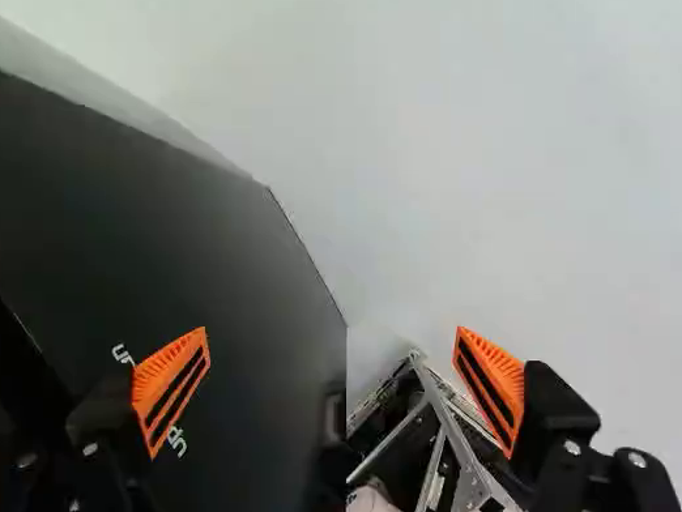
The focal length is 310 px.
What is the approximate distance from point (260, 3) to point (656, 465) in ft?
3.58

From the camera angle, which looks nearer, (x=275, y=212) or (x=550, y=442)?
(x=550, y=442)

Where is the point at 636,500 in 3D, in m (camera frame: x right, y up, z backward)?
(0.085, -0.071, -0.087)

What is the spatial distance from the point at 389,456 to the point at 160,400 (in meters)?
0.62

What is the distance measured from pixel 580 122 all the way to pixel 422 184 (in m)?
0.43

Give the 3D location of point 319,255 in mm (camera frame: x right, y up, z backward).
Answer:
(-64, 1, -899)

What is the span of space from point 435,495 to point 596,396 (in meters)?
0.75

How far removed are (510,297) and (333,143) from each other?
0.65 meters

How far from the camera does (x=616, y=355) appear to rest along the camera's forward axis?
893 millimetres

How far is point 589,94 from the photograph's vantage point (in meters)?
0.83

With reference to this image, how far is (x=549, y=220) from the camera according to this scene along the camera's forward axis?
86.5 cm

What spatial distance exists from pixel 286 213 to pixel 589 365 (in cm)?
96.3

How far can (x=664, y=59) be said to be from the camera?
0.81 m

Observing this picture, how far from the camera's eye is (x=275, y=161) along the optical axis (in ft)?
2.87

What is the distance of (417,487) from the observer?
574 mm

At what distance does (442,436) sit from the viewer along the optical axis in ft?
1.70

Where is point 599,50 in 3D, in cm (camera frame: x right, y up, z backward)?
(65.5, 52.3, -82.0)

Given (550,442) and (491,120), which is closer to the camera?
(550,442)

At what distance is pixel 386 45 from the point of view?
83.6 centimetres

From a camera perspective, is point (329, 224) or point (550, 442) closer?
point (550, 442)

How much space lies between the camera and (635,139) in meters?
0.84
